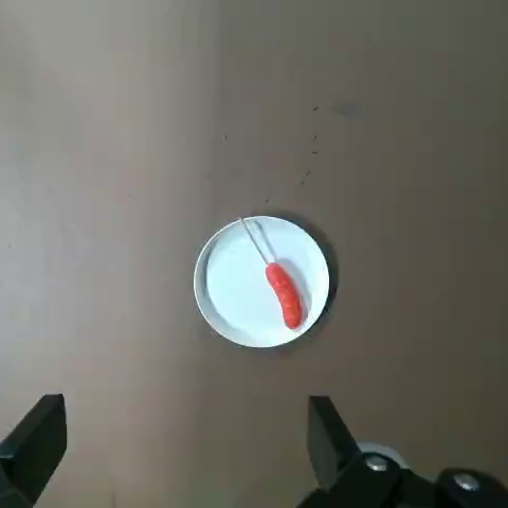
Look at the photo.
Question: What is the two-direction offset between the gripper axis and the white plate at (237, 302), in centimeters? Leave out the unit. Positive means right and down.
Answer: (+4.3, +5.9)

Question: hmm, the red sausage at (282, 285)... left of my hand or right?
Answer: right

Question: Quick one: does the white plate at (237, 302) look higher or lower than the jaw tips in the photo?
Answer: higher

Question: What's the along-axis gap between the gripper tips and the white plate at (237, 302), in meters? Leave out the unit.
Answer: 0.419

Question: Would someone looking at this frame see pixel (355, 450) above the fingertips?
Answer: no

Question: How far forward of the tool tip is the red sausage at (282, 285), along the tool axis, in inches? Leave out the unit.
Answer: 15.3

